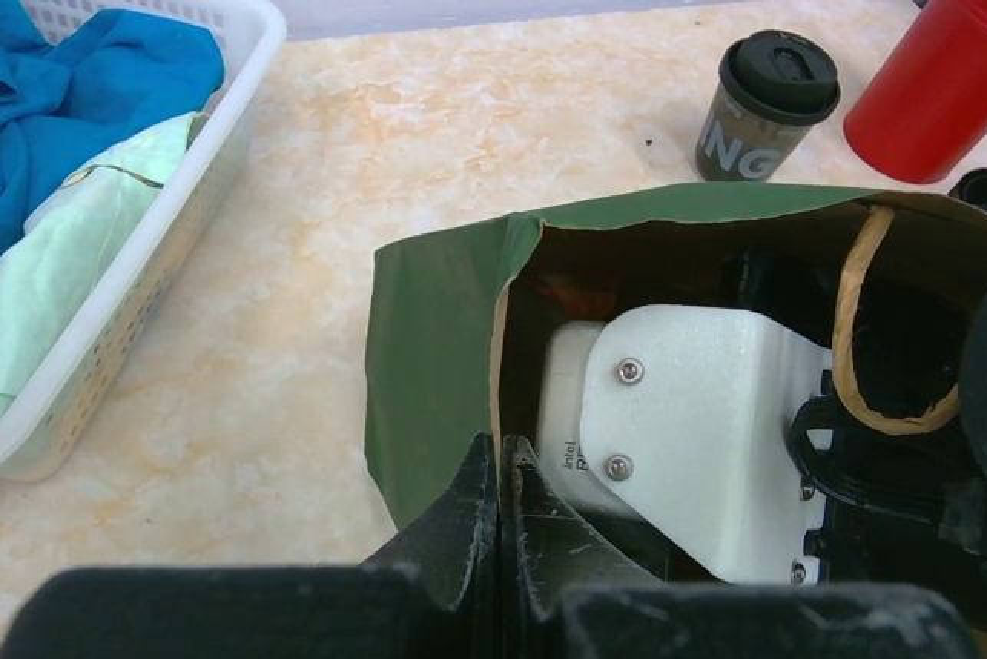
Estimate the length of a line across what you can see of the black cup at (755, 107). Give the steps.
Physical size ~ 7.3 cm
Opposite edges: (715, 96), (814, 125)
Size in pixels = sqrt((814 - 715)**2 + (125 - 96)**2) = 103 px
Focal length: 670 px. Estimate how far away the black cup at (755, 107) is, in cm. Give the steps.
Distance = focal length * physical size / size in pixels = 670 * 7.3 / 103 = 47.5 cm
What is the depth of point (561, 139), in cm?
55.6
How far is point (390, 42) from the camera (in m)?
0.589
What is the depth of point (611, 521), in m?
0.143
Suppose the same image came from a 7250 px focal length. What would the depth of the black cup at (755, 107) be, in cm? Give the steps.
Distance = focal length * physical size / size in pixels = 7250 * 7.3 / 103 = 513.8 cm
